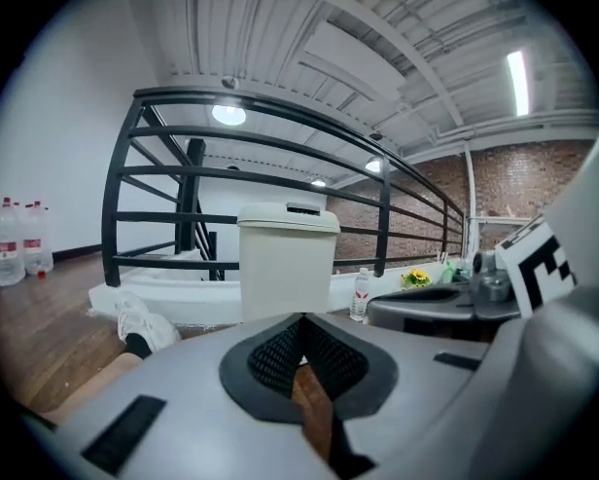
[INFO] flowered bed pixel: not in this picture
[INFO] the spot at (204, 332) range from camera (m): 0.4
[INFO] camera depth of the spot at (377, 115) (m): 2.2
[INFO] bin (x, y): (285, 258)
